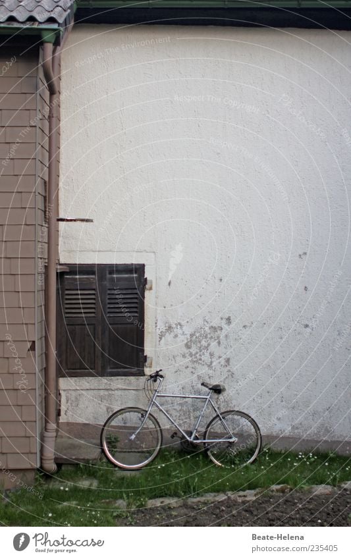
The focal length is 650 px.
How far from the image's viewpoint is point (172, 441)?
6699 millimetres

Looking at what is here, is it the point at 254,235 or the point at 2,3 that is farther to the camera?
the point at 254,235

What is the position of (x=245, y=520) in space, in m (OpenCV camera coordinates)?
(0.55, 1.91, 5.11)

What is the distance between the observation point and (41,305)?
6.13 meters

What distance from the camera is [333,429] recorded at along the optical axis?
22.6ft

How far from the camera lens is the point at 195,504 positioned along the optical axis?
214 inches

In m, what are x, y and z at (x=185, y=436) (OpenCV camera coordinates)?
(0.10, 1.56, 6.44)

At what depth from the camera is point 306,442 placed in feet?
22.5

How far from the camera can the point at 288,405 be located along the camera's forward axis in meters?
6.87

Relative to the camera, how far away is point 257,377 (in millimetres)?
6840

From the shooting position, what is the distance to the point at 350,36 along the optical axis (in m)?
6.75

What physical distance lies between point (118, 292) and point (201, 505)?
2375mm

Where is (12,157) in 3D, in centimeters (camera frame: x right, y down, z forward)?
(-147, -111, 584)

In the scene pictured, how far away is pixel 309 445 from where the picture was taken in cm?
685

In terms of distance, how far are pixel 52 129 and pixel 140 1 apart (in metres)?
1.61

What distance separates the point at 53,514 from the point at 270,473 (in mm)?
2096

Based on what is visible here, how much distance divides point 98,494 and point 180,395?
4.36 ft

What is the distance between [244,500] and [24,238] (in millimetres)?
3009

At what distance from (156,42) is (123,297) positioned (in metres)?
2.68

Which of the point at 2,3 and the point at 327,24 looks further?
the point at 327,24
